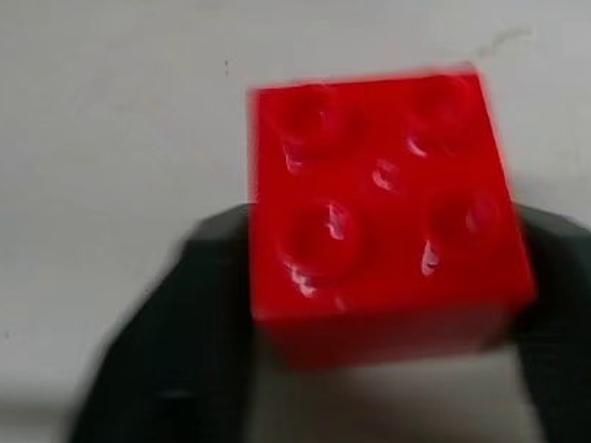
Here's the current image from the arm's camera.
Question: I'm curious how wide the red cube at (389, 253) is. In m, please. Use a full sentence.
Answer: The span of the red cube at (389, 253) from edge to edge is 0.035 m.

